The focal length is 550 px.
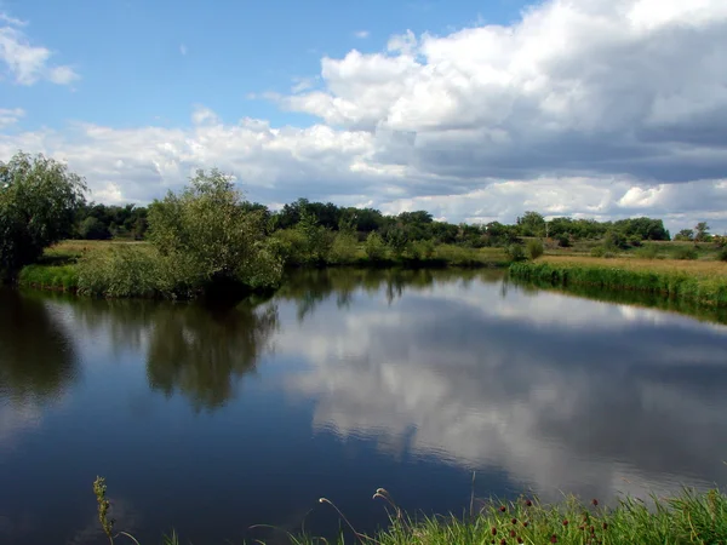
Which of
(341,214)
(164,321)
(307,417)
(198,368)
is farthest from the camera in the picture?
(341,214)

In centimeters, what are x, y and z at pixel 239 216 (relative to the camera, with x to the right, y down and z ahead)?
(-595, -270, 2641)

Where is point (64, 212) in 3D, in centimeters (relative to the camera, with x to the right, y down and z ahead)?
(-1634, -328, 3014)

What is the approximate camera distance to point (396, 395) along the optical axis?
34.9 feet

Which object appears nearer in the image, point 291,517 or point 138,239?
point 291,517

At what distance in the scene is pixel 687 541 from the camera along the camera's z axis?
393cm

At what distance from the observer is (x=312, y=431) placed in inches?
339

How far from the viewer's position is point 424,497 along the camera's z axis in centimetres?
664

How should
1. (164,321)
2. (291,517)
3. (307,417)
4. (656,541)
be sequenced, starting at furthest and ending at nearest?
(164,321)
(307,417)
(291,517)
(656,541)

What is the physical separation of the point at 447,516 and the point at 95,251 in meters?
24.0

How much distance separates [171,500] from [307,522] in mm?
1688

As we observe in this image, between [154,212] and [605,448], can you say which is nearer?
[605,448]

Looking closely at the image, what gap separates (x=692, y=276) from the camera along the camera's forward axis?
3173cm

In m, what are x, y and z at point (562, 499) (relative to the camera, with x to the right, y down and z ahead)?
(2.40, 2.74, 6.64)

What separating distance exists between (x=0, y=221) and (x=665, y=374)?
29383 mm

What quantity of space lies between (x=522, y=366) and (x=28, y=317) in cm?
1572

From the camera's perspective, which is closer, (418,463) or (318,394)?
(418,463)

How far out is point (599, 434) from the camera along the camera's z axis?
9.05m

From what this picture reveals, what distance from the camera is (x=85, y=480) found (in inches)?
272

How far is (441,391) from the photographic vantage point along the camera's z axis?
11000 millimetres

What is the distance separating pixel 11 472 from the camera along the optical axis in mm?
7012

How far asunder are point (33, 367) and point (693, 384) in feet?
48.3

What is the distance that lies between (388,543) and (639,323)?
20457mm
